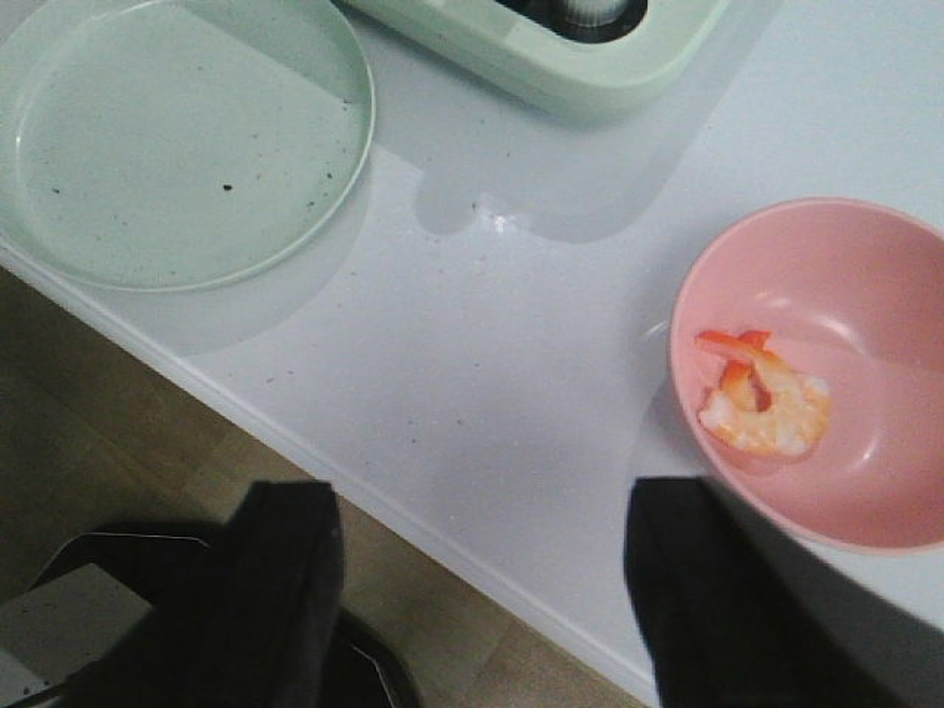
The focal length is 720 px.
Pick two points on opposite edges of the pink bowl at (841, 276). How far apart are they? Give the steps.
Real span ≈ 12.8 cm
Edges: (806, 199), (806, 536)
Span in pixels = 536 − 199 = 337 px
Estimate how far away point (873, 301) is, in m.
0.313
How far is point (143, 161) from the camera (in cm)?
34.9
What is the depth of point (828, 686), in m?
0.071
